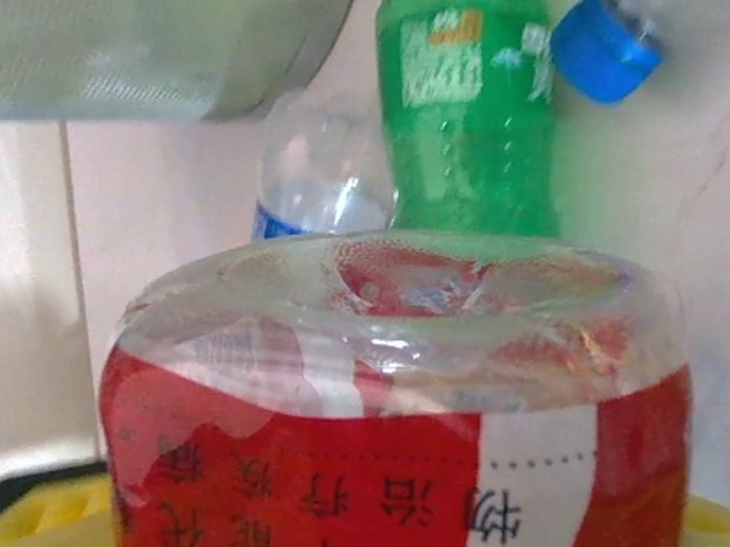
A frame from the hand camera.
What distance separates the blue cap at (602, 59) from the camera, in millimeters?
About 195 millimeters

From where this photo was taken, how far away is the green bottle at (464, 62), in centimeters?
About 21.3 centimeters

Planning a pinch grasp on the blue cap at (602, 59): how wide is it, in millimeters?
About 29 millimeters

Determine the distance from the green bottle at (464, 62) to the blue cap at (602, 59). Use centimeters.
About 4.2 centimeters

